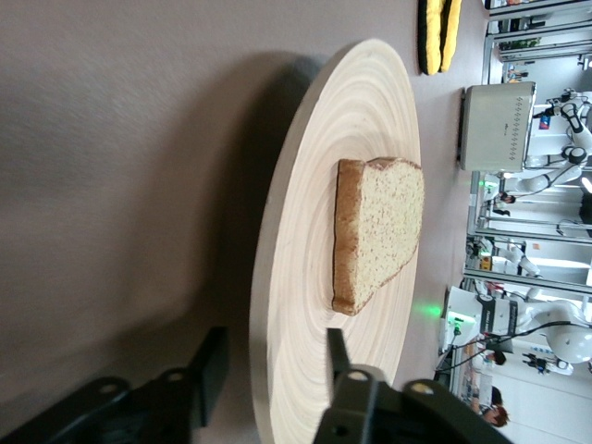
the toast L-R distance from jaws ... Right: 8.2 cm
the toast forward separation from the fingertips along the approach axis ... 14.3 cm
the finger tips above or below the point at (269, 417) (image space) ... Above
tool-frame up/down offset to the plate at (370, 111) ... Up: 13.8 cm
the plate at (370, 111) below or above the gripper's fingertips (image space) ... Above
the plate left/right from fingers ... Right: 6.4 cm
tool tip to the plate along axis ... 11.7 cm
